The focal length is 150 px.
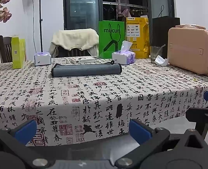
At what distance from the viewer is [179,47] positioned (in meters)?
0.738

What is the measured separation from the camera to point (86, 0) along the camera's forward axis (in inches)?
87.75

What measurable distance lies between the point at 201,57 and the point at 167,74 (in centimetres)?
22.3

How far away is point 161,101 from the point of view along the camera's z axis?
43.8cm

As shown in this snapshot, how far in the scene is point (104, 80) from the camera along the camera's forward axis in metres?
0.536

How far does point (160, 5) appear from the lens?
2.601 metres

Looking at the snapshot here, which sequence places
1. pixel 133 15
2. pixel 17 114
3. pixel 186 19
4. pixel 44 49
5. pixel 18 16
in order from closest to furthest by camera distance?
1. pixel 17 114
2. pixel 18 16
3. pixel 44 49
4. pixel 186 19
5. pixel 133 15

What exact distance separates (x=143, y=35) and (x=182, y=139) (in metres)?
1.027

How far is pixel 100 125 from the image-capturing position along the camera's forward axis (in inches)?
15.49

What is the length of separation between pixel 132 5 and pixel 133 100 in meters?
3.511

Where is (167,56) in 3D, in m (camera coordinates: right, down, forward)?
(0.406, -0.173, 0.847)

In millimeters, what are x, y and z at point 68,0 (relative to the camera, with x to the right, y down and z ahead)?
(-562, -1424, 2104)

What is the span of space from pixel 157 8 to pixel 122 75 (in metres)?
2.722

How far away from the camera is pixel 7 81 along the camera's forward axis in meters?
0.496

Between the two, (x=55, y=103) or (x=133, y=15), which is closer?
(x=55, y=103)

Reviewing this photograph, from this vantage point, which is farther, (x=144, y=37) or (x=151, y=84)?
(x=144, y=37)

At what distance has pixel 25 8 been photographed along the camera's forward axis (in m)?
1.676
